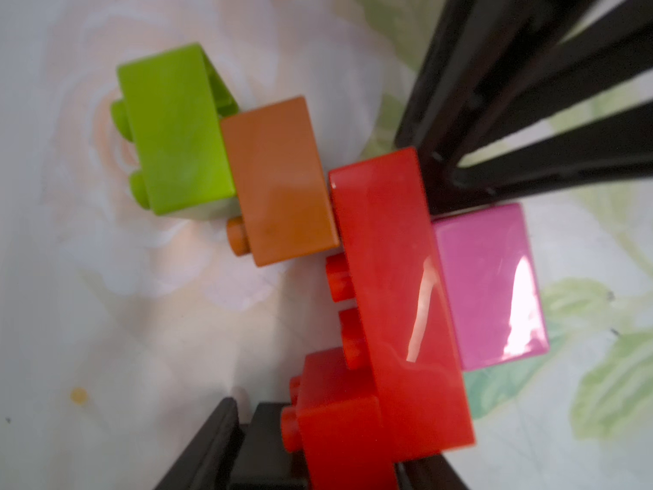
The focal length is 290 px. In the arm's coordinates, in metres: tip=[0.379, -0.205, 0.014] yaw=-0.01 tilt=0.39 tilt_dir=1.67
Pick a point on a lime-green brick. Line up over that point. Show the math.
Lime-green brick: at (177, 99)
Going straight down, the gripper lands at: (313, 414)
Gap right in the picture ≈ -0.031 m
Gap up in the picture ≈ 0.087 m
Picture right, in the arm's axes = (cos(yaw), sin(yaw)) = (cos(-0.01), sin(-0.01)) = (1.000, -0.010)
Picture up, in the arm's axes = (-sin(yaw), cos(yaw)) = (0.010, 1.000)
Move = gap right × picture right + gap up × picture up = -0.031 × (1.000, -0.010) + 0.087 × (0.010, 1.000) = (-0.030, 0.087) m
New position = tip + move = (0.379, -0.205) + (-0.030, 0.087) = (0.349, -0.118) m
Distance to move = √((-0.030)² + 0.087²) = 0.092 m
Lined up already (within 0.02 m)? 0.092 ≥ 0.02, so no
